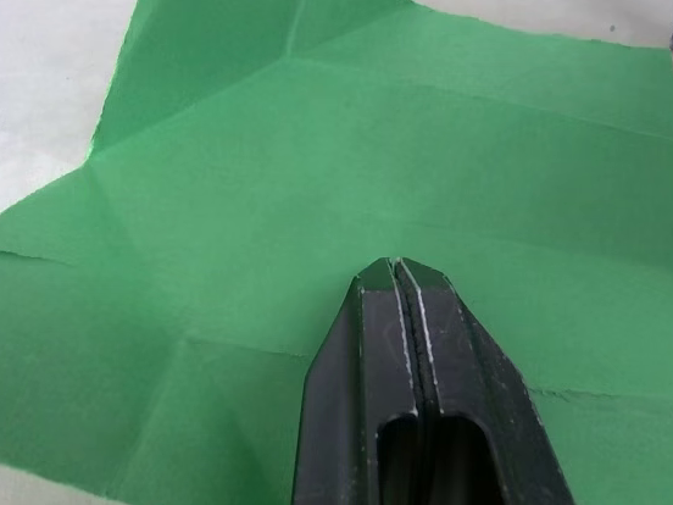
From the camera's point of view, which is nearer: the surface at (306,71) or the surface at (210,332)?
The surface at (210,332).

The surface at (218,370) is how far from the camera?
9.0 centimeters.

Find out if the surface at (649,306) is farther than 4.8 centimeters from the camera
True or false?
True.

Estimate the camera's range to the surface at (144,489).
7.7 centimeters.

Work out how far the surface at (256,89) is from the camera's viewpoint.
12.6 centimeters.

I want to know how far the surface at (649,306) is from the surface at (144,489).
10.7 centimeters.

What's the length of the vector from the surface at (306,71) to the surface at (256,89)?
1.5 centimeters.

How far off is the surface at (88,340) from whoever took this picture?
8.9 centimeters.

